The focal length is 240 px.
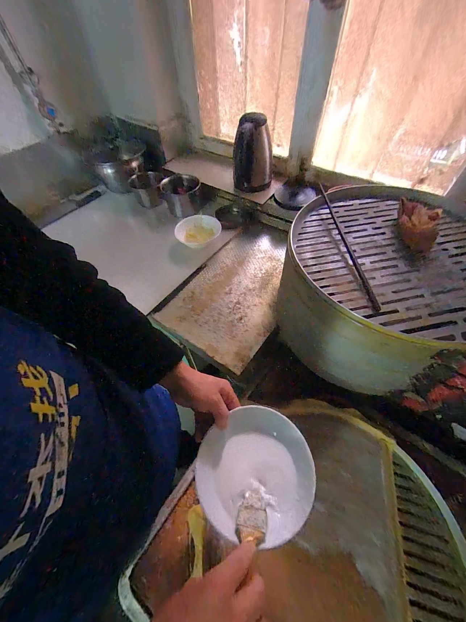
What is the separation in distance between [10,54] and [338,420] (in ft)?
5.50

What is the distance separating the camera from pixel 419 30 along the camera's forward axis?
0.64m

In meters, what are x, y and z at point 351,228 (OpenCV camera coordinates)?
(0.287, -0.201, 0.586)

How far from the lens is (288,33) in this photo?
75.0cm

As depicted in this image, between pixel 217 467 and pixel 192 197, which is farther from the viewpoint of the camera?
pixel 192 197

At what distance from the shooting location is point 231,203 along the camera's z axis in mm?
1016

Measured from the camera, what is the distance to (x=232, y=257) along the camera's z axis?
869 millimetres

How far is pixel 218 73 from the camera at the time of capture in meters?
0.96

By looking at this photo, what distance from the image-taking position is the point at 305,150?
945 mm

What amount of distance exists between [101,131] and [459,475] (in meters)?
1.63

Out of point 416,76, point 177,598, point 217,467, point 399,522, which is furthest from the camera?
point 416,76

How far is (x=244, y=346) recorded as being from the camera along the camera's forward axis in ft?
2.19

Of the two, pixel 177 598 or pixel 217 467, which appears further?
pixel 217 467

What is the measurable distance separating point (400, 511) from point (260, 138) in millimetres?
1099

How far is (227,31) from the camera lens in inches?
31.10

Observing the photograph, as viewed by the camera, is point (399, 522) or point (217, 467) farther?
point (399, 522)

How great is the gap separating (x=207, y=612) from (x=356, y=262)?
0.56m

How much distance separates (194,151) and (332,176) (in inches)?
25.13

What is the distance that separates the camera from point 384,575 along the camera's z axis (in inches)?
16.38

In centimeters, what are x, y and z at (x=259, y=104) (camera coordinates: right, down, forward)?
(10.0, -78.2, 91.4)

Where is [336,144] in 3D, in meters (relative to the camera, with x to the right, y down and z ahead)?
(0.389, -0.626, 0.911)

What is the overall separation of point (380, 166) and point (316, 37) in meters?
0.42

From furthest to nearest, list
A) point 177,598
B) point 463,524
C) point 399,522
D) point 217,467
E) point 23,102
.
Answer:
point 23,102, point 463,524, point 399,522, point 217,467, point 177,598
